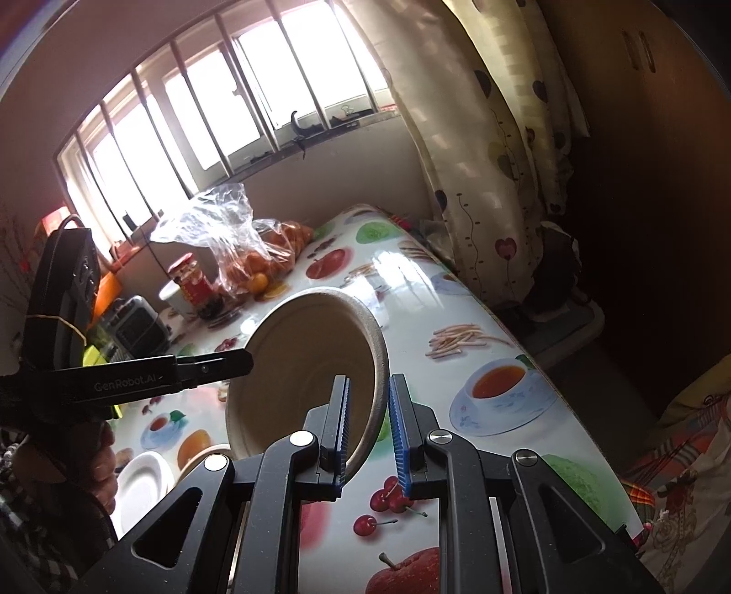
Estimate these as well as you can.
farthest of the spot at x=195, y=143 and the spot at x=312, y=340 = The spot at x=195, y=143.
the spot at x=402, y=323 observed depth = 31.3 cm.
true distance the spot at x=143, y=210 to the spot at x=389, y=120 = 76.6 cm.
the spot at x=143, y=210 depth value = 62.4 cm.
the spot at x=389, y=120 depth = 61.1 cm.
